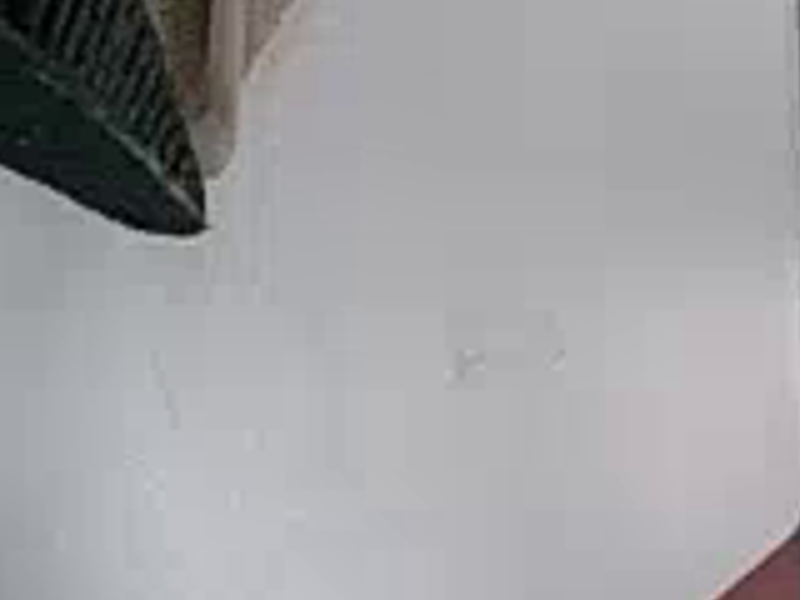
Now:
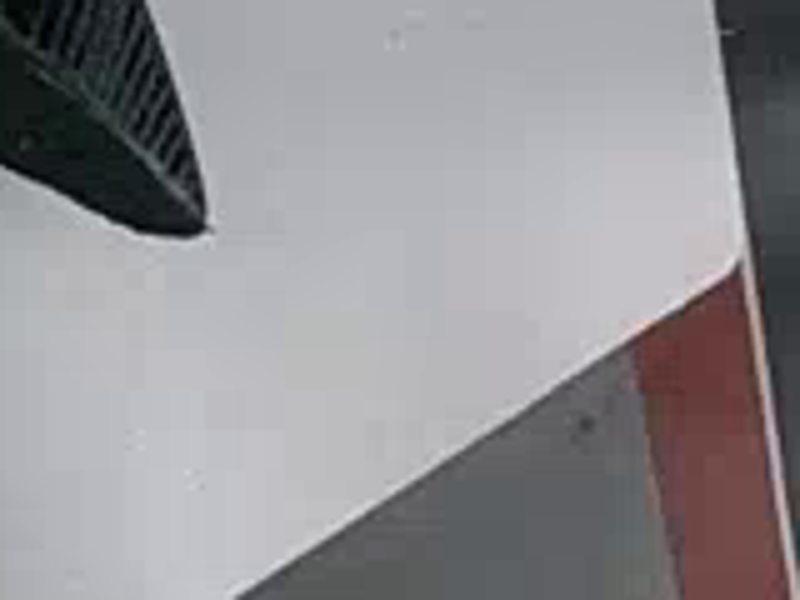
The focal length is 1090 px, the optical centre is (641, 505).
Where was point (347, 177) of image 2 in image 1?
[391, 530]
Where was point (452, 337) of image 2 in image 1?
out of view
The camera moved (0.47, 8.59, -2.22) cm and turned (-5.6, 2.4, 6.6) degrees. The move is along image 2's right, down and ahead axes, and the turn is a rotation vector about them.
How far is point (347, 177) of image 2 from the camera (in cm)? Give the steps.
Match in image 1: (391, 530)
Lens distortion: small
Without the rotation = (391, 530) rotated by (5.6, -2.4, -6.6) degrees = (341, 455)
Shift in y = 455 - 177 = 278 px
Pixels from centre = 455 - 505 = -50 px
Depth = (focal length × move down - pixels from centre × move ahead) / shift = (1090 × 8.59 - (-50) × (-2.22)) / 278 = (9363.1 - 111) / 278 = 9252.1 / 278 = 33.3 cm
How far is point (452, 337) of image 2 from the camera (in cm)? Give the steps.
Match in image 1: out of view, so can't triangulate
Depth ≈ 38.1 cm
